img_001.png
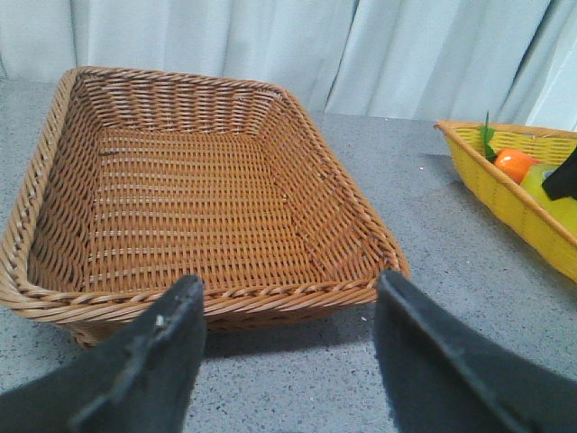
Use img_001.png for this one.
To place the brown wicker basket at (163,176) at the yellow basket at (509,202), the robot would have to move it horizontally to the right in the image.
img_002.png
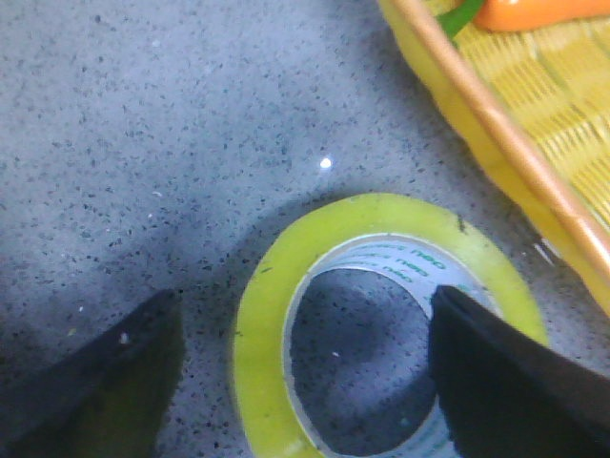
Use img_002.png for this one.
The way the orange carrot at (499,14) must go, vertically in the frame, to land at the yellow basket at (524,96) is down.
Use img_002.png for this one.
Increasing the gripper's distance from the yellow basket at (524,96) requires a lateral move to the left.
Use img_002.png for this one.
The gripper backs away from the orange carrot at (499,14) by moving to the left.
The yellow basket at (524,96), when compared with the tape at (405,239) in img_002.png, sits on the right.
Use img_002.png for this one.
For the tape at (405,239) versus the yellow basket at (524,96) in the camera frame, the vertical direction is down.
